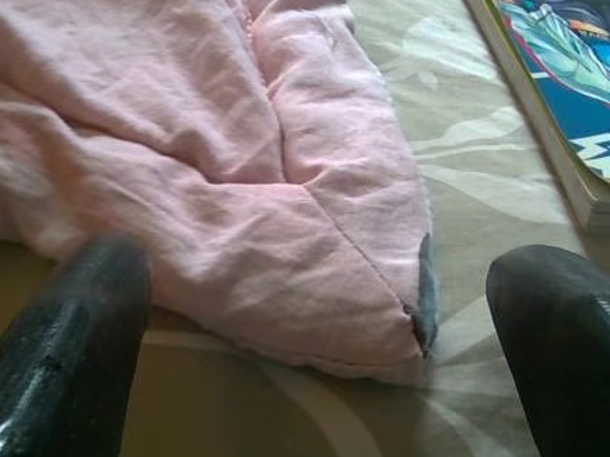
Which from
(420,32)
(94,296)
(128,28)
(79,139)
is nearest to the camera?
(94,296)

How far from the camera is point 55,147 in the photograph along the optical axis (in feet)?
0.497

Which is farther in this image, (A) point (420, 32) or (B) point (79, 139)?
(A) point (420, 32)

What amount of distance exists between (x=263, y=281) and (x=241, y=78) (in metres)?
0.073

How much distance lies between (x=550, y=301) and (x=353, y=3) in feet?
0.716

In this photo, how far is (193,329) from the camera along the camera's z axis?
16.0 centimetres

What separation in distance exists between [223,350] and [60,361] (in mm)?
101

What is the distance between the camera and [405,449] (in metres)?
0.171

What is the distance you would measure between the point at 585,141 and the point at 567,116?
0.014 meters

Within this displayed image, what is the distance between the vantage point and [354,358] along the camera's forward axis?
0.158m

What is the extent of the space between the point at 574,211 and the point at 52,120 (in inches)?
7.03

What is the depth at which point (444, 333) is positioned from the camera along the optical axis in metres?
0.179

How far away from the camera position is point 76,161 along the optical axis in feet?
0.496

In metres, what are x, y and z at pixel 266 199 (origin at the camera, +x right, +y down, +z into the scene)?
(-0.011, -0.008, 0.162)

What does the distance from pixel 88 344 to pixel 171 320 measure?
0.094m

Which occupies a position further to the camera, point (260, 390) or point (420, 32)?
point (420, 32)

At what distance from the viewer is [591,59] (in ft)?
0.827

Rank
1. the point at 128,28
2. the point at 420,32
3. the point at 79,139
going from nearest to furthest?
the point at 79,139 < the point at 128,28 < the point at 420,32

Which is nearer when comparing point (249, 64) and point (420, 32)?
point (249, 64)

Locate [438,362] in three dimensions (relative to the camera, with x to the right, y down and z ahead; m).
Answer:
(0.041, 0.042, 0.176)

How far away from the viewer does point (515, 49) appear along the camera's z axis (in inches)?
9.57

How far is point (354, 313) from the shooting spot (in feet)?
0.508

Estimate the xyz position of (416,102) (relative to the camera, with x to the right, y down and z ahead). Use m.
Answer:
(0.045, -0.051, 0.232)
